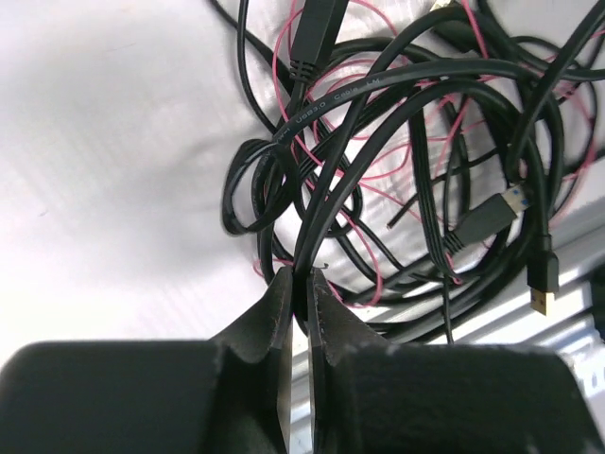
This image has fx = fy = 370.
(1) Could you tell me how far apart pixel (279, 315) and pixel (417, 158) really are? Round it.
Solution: around 11cm
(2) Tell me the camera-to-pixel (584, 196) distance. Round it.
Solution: around 23cm
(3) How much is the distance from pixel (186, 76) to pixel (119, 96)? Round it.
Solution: around 3cm
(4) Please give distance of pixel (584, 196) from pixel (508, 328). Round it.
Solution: around 10cm
